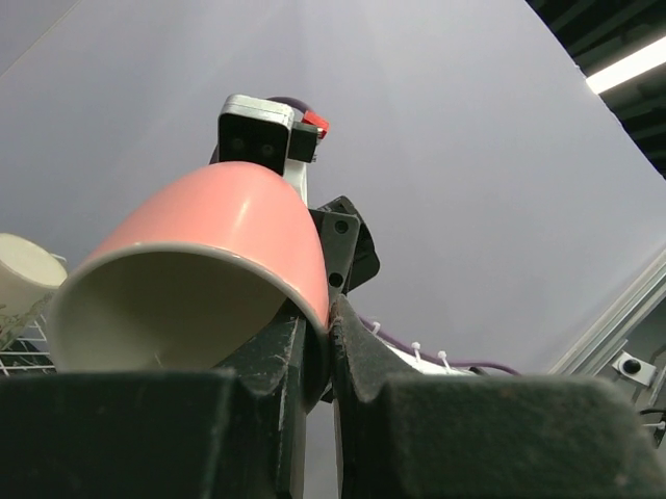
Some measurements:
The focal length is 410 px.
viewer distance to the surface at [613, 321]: 28.4 in
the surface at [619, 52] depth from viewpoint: 104.0 in
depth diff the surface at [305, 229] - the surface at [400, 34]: -20.3 in
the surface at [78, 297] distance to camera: 5.0 in
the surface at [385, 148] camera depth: 26.9 in
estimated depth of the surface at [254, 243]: 4.6 in
